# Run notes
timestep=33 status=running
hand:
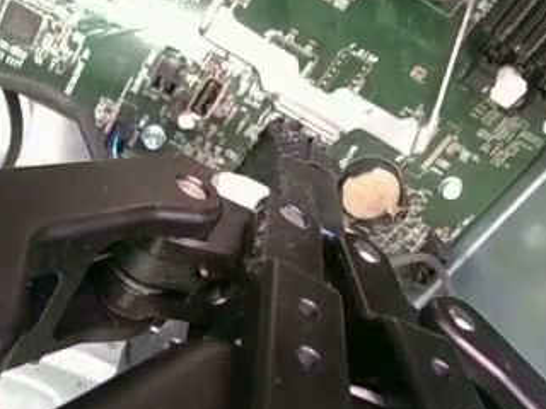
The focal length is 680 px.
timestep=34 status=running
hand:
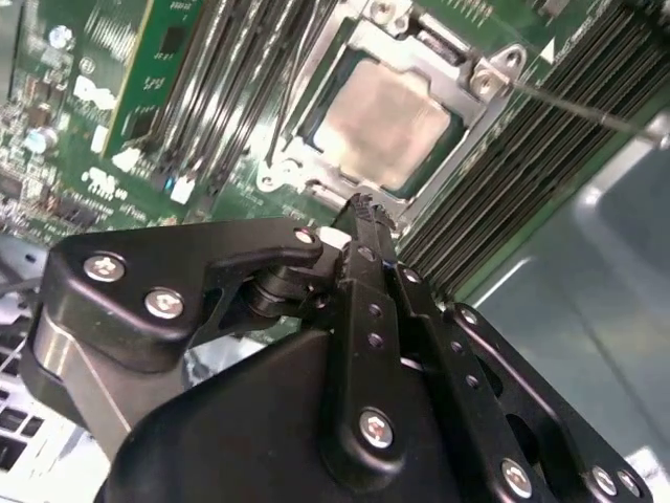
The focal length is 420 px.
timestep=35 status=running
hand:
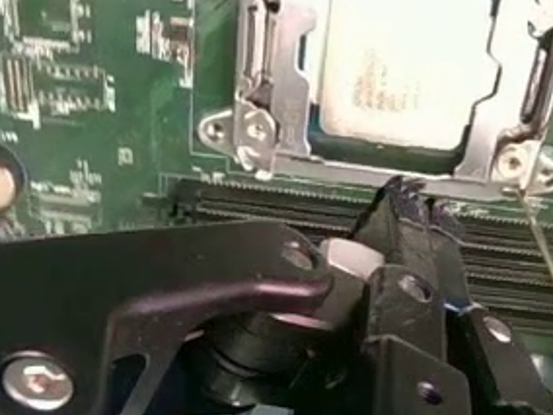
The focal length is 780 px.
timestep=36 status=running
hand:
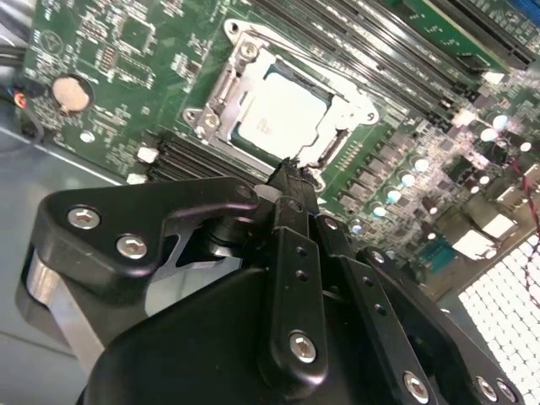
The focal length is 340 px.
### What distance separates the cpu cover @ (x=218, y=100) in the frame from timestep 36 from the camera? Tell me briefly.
It's about 0.194 m away.

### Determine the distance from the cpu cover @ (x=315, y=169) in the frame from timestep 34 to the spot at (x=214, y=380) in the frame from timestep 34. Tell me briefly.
Around 0.122 m, point to point.

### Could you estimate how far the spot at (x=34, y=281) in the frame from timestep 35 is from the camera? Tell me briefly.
I'd estimate 0.083 m.

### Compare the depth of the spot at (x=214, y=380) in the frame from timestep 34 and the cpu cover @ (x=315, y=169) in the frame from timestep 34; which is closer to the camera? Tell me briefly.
I'd say the spot at (x=214, y=380) in the frame from timestep 34.

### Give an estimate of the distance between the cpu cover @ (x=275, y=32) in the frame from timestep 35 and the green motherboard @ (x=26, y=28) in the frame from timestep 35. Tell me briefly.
approx 0.066 m

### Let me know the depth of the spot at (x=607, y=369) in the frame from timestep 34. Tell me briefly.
It's 0.137 m away.

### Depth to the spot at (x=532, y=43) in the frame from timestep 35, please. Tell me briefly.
Roughly 0.191 m from the viewpoint.

